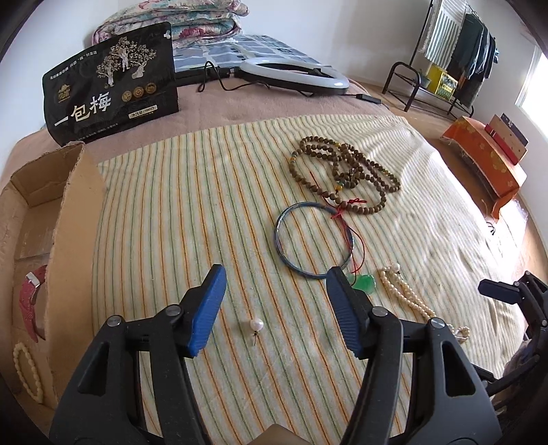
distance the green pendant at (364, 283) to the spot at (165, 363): 153 millimeters
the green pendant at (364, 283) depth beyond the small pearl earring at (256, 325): 30 millimeters
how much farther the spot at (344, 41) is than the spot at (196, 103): 929 millimeters
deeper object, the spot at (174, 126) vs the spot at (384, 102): the spot at (384, 102)
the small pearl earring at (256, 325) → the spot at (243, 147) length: 181 millimeters
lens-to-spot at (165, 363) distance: 46 millimeters
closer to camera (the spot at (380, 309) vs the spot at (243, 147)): the spot at (380, 309)
